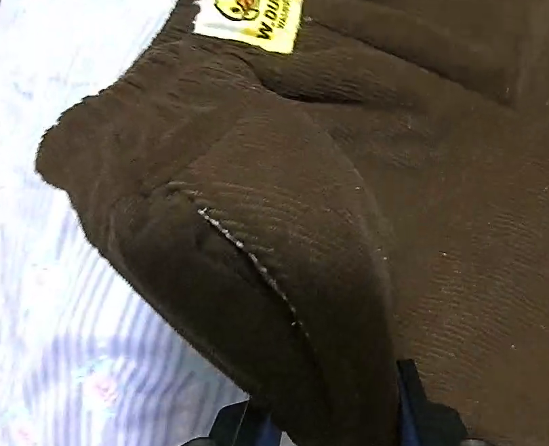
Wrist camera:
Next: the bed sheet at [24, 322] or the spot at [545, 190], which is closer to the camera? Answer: The spot at [545, 190].
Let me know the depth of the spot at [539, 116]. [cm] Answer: Around 16.3 cm.
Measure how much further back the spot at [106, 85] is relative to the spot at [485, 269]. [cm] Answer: Around 6.4 cm.
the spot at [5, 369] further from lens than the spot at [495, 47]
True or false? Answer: True.
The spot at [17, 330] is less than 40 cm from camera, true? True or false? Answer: True.
